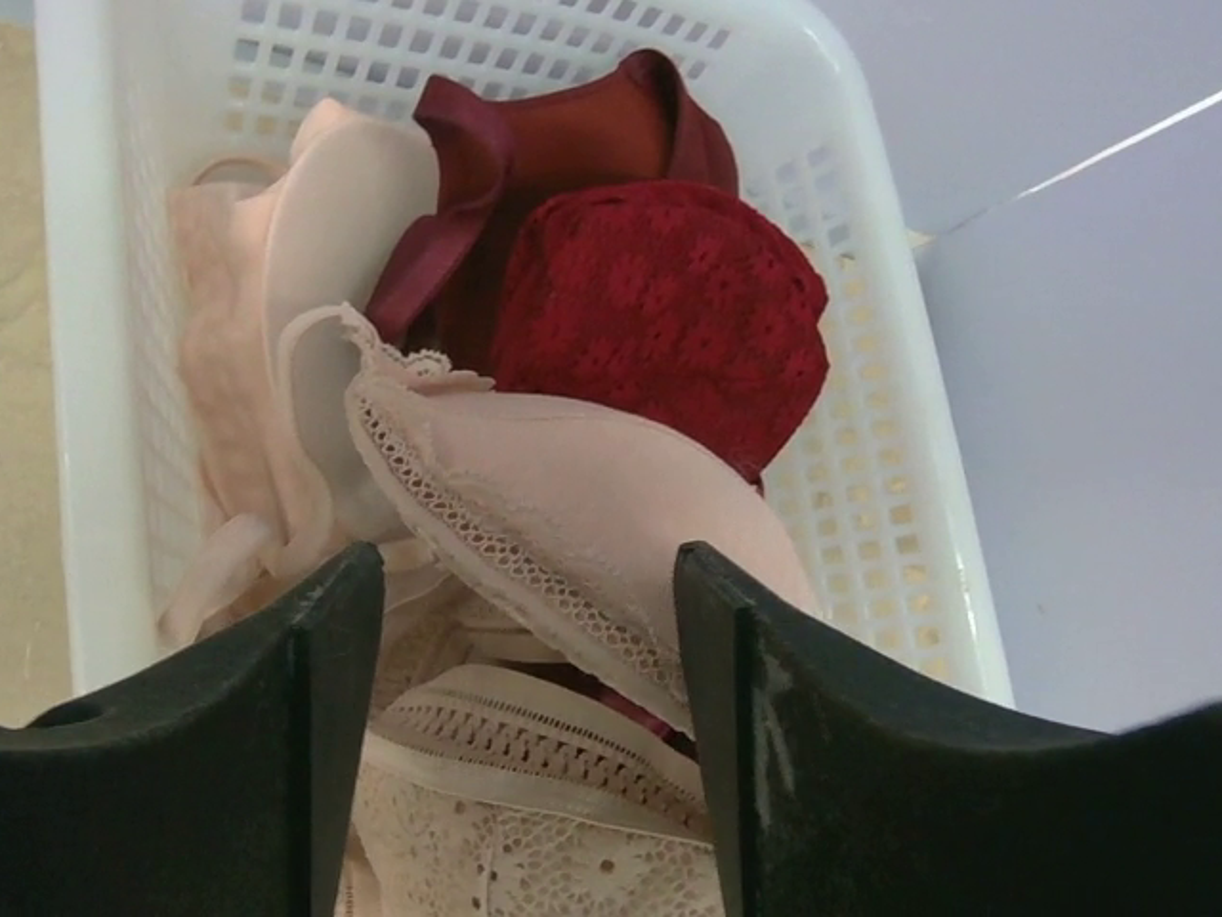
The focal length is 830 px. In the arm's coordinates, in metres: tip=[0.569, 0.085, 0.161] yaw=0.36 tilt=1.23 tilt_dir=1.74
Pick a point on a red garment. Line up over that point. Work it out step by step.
Red garment: pixel (665, 291)
Going straight down, the gripper lands at: (511, 562)
Offset right in the picture ≈ 0.073 m
Offset up in the picture ≈ 0.097 m
Picture right, in the arm's axes = (cos(yaw), sin(yaw)) = (cos(0.36), sin(0.36)) = (0.936, 0.352)
Picture up, in the arm's axes = (-sin(yaw), cos(yaw)) = (-0.352, 0.936)
Move = offset right × picture right + offset up × picture up = 0.073 × (0.936, 0.352) + 0.097 × (-0.352, 0.936) = (0.034, 0.116) m
New position = tip + move = (0.569, 0.085) + (0.034, 0.116) = (0.603, 0.201) m
Distance to move = √(0.034² + 0.116²) = 0.121 m
Lined up before moving (within 0.02 m)? 0.121 ≥ 0.02, so no
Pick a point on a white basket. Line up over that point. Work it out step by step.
White basket: pixel (180, 81)
Going straight down, the gripper lands at: (511, 562)
Offset right in the picture ≈ -0.067 m
Offset up in the picture ≈ 0.148 m
Picture right, in the arm's axes = (cos(yaw), sin(yaw)) = (cos(0.36), sin(0.36)) = (0.936, 0.352)
Picture up, in the arm's axes = (-sin(yaw), cos(yaw)) = (-0.352, 0.936)
Move = offset right × picture right + offset up × picture up = -0.067 × (0.936, 0.352) + 0.148 × (-0.352, 0.936) = (-0.115, 0.115) m
New position = tip + move = (0.569, 0.085) + (-0.115, 0.115) = (0.454, 0.200) m
Distance to move = √((-0.115)² + 0.115²) = 0.163 m
Lined up before moving (within 0.02 m)? 0.163 ≥ 0.02, so no
